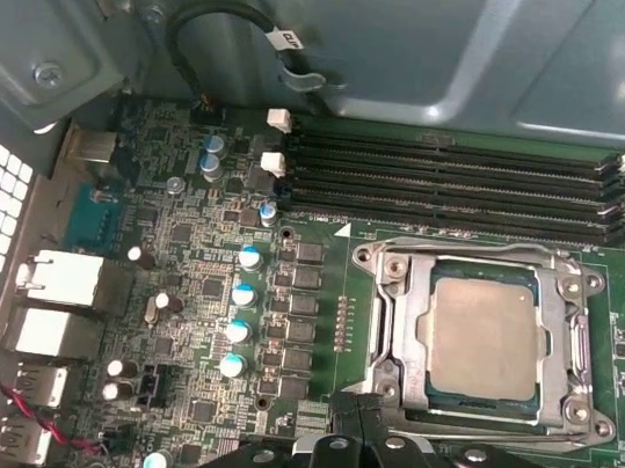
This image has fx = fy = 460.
Input: quick check: the motherboard at pixel (x=191, y=245) or pixel (x=129, y=1) closer to cam?
Output: pixel (x=129, y=1)
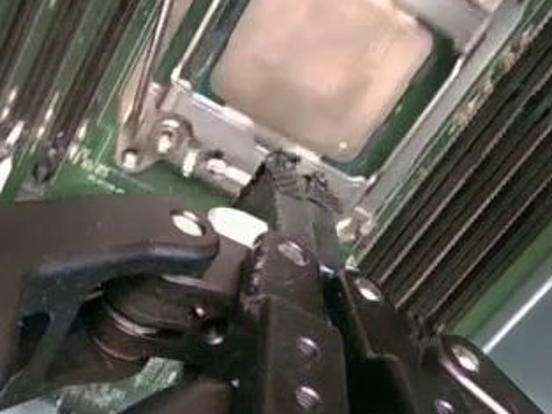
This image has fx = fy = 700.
Input: quick check: pixel (x=491, y=391) or pixel (x=494, y=43) closer to cam?
Output: pixel (x=491, y=391)
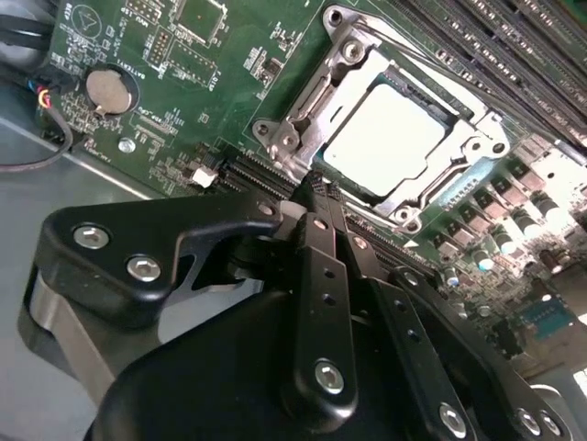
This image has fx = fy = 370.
Input: quick check: pixel (x=184, y=210) or the thin lever rod at pixel (x=438, y=62) closer to cam?
Output: pixel (x=184, y=210)
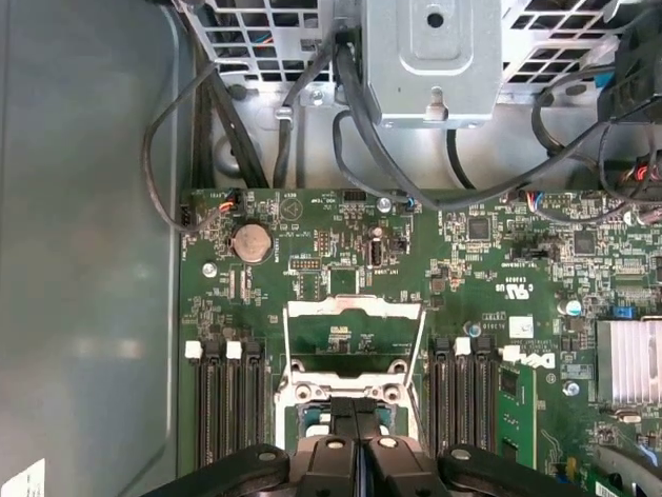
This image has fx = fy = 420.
Input: quick check: pixel (x=26, y=305) or pixel (x=580, y=295) closer to cam?
Output: pixel (x=26, y=305)
